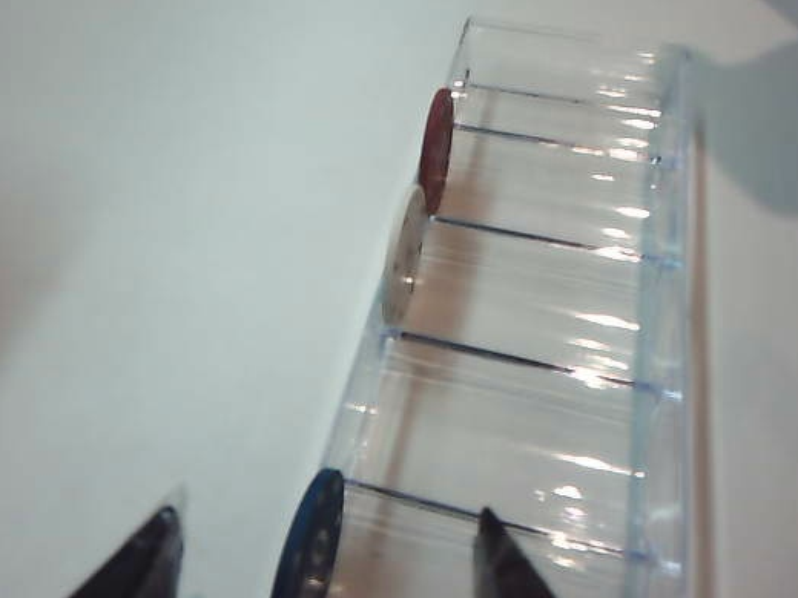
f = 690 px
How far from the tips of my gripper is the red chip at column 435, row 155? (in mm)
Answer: 126 millimeters
